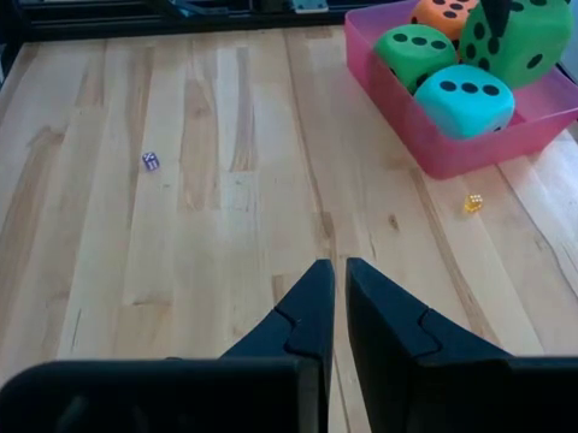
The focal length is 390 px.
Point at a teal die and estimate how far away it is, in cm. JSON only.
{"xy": [464, 98], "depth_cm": 38.5}
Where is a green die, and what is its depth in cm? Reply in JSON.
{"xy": [413, 47], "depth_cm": 43.3}
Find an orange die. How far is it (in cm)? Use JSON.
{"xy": [448, 18], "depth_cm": 46.0}
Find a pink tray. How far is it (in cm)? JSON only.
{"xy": [553, 101], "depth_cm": 45.3}
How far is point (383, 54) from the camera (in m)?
0.440
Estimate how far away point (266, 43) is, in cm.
57.3
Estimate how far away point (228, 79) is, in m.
0.522
